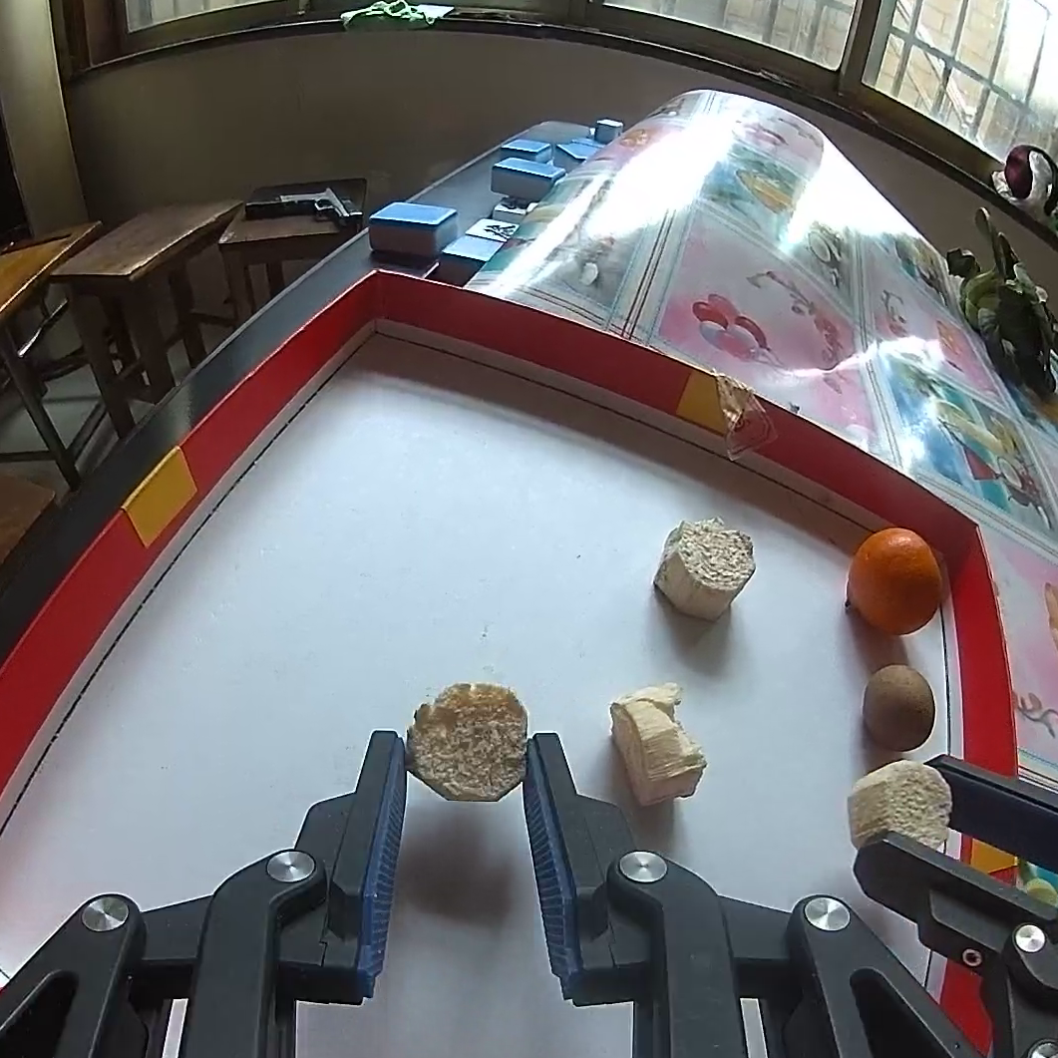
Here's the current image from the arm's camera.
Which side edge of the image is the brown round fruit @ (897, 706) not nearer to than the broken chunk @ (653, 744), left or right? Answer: left
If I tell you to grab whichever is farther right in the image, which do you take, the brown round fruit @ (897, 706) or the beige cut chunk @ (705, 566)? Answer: the brown round fruit
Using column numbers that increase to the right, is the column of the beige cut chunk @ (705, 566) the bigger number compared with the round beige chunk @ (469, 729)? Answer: yes
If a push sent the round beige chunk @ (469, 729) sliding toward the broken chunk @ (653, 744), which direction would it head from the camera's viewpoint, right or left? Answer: right
